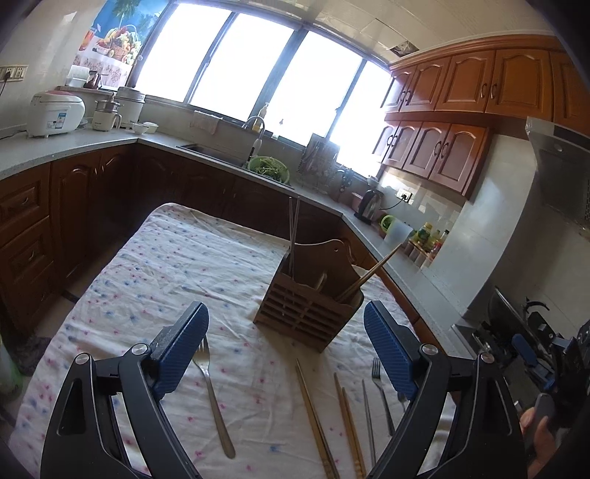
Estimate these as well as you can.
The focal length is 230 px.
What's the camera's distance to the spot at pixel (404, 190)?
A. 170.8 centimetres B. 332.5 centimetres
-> A
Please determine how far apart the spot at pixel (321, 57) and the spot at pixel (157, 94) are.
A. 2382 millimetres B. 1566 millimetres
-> B
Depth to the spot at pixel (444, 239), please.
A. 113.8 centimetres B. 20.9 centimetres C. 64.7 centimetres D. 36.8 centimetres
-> A
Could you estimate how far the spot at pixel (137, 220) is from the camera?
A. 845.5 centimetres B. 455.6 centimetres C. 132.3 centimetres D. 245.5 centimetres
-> C
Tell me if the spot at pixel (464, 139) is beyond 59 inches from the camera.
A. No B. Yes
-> A
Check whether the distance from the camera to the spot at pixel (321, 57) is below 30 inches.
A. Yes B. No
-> B
